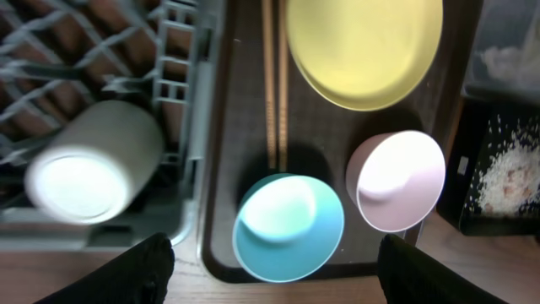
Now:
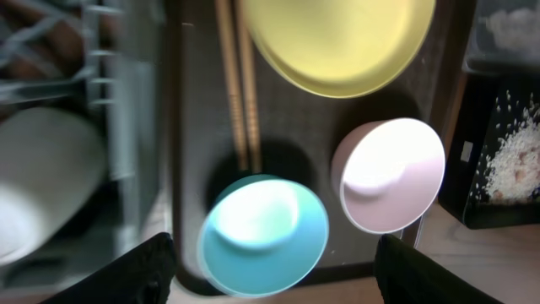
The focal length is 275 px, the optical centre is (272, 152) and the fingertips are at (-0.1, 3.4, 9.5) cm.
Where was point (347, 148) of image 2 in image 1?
[363, 154]
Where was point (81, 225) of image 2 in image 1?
[139, 203]
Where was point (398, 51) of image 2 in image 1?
[408, 74]
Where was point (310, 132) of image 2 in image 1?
[331, 139]
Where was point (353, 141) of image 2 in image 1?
[369, 148]
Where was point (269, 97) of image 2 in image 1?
[298, 106]
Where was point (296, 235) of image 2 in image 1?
[312, 230]
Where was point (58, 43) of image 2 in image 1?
[134, 49]
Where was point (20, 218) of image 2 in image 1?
[118, 183]
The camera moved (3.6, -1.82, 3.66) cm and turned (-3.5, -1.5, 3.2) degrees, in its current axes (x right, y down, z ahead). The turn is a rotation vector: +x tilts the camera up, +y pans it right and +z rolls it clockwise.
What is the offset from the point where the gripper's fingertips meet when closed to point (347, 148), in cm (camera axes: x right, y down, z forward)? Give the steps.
Same point in image 1: (363, 154)
Lens distortion: small
Corrected for the turn = (363, 154) rotated by (3.5, 1.5, -3.2) degrees = (371, 132)
Shift in x = 371 - 347 = 24 px
Pixels from centre = 371 - 272 = 99 px
Depth = (focal length * move right - pixels from centre * move ahead) / shift = (275 * 3.6 - 99 * 3.66) / 24 = (990 - 362.34) / 24 = 627.66 / 24 = 26.2 cm
Right of the camera = (x - centre x) * depth / focal length = (347 - 272) * 26.2 / 275 = 7.1 cm
Down from the camera = (y - centre y) * depth / focal length = (148 - 152) * 26.2 / 275 = -0.4 cm
From the fingertips = (right, down, depth) - fingertips = (7.1, -0.4, 26.2) - (-0.1, 3.4, 9.5) = (7.2, -3.8, 16.7) cm
Would the fingertips close on that exact spot? no
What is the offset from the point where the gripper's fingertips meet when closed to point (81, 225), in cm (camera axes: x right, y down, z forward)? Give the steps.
Same point in image 1: (139, 203)
Lens distortion: small
Corrected for the turn = (139, 203) rotated by (3.5, 1.5, -3.2) degrees = (152, 192)
Shift in x = 152 - 81 = 71 px
Pixels from centre = 152 - 272 = -120 px
Depth = (focal length * move right - pixels from centre * move ahead) / shift = (275 * 3.6 - (-120) * 3.66) / 71 = (990 - (-439.2)) / 71 = 1429.2 / 71 = 20.1 cm
Right of the camera = (x - centre x) * depth / focal length = (81 - 272) * 20.1 / 275 = -14.0 cm
Down from the camera = (y - centre y) * depth / focal length = (225 - 152) * 20.1 / 275 = 5.3 cm
From the fingertips = (right, down, depth) - fingertips = (-14.0, 5.3, 20.1) - (-0.1, 3.4, 9.5) = (-13.9, 1.9, 10.6) cm
Would the fingertips close on that exact spot? no
